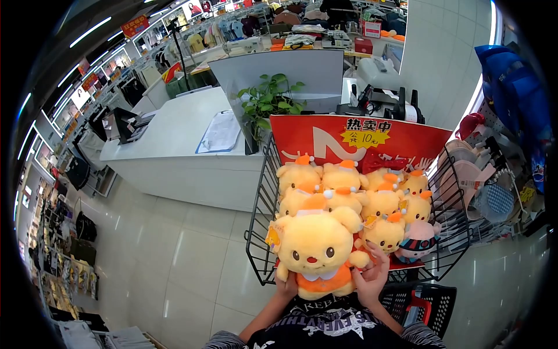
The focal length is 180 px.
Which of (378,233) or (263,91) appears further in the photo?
(263,91)

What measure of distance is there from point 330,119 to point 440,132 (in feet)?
1.31

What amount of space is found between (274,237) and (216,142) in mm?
632

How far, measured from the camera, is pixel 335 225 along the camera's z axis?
273mm

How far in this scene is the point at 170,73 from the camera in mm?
2134

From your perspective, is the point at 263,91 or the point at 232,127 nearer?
the point at 263,91

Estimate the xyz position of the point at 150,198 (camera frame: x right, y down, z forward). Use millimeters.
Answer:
(-1628, 192, 1717)

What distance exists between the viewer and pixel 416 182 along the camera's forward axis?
21.22 inches

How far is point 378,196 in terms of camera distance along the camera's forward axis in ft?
1.73

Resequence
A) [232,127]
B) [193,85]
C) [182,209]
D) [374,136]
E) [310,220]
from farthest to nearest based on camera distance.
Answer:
[193,85] → [182,209] → [232,127] → [374,136] → [310,220]

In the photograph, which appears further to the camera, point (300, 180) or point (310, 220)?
point (300, 180)

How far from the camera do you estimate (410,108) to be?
479mm

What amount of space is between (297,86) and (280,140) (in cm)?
23.9

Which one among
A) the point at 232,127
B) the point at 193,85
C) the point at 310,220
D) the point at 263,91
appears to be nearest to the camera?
the point at 310,220

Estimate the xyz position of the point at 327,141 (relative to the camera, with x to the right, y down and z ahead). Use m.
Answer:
(0.129, -0.127, 0.521)

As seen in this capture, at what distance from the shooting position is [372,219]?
0.51 metres

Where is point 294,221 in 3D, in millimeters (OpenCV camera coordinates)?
(17, 67, 308)

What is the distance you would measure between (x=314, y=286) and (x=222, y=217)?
130.4 centimetres

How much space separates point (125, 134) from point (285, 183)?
1.48 m

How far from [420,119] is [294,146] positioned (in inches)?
18.60

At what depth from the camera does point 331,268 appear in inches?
10.90

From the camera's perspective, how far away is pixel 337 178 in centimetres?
55.6

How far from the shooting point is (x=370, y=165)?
1.746 feet
